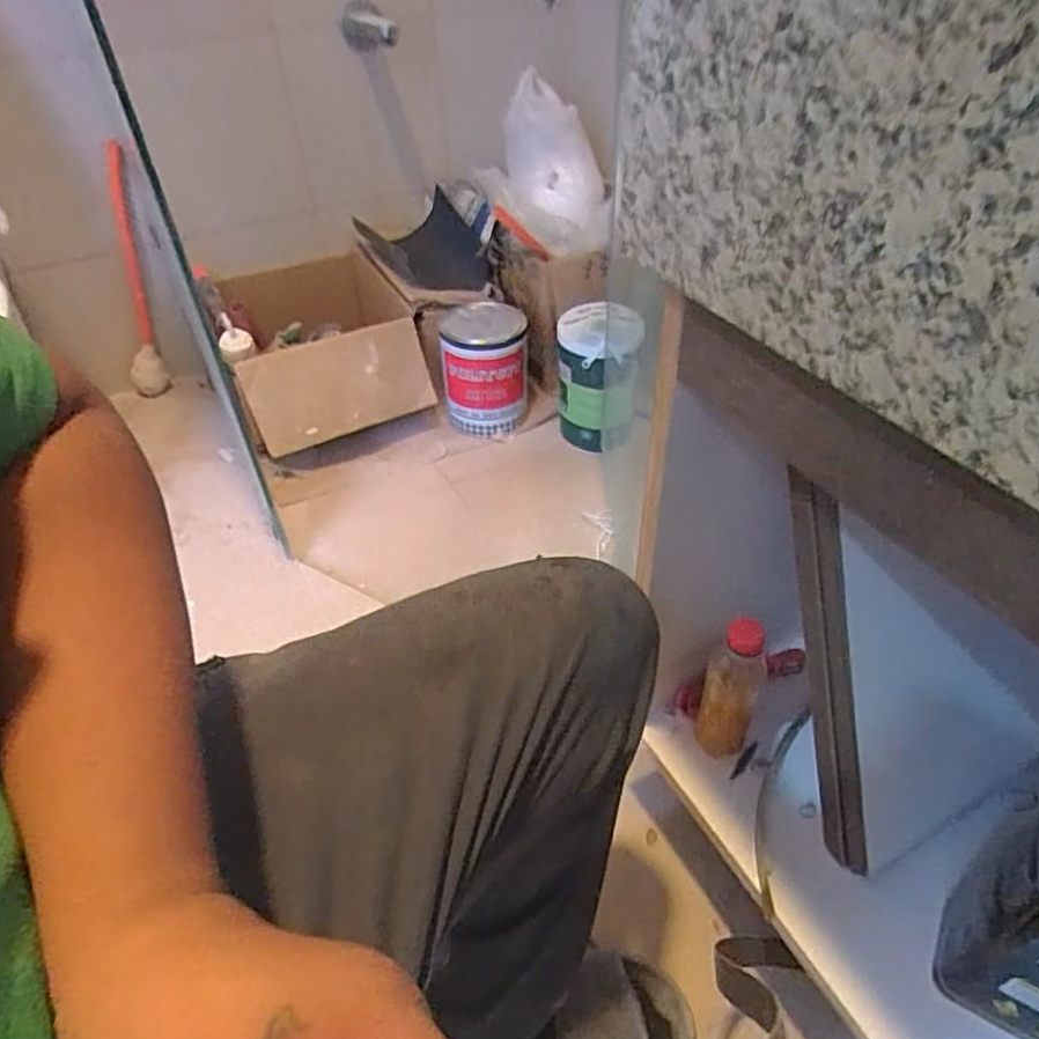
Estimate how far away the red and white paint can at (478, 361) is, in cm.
139.8
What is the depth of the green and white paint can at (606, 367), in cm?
133.2
